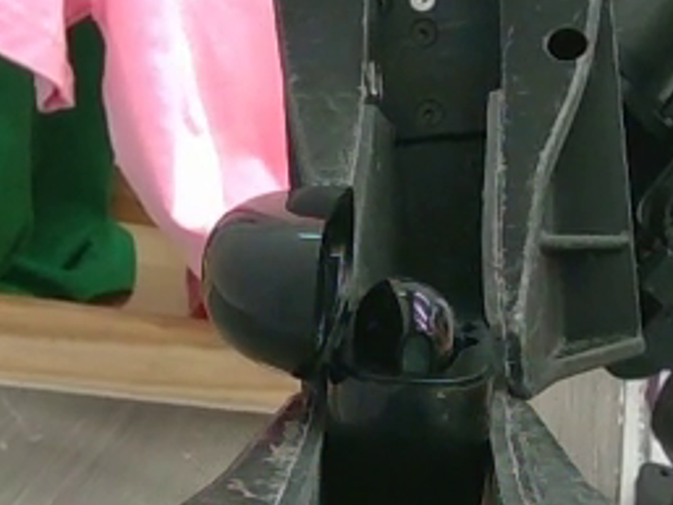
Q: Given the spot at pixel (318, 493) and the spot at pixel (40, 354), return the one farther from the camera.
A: spot at pixel (40, 354)
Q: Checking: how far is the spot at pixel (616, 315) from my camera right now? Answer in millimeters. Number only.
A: 203
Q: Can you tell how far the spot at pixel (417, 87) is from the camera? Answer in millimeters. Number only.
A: 227
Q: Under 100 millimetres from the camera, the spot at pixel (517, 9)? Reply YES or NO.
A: NO.
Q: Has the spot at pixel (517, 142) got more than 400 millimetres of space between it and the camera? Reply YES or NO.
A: NO.
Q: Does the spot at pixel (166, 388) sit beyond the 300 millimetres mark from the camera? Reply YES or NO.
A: YES.
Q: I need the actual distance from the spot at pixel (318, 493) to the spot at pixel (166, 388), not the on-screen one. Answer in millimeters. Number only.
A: 493
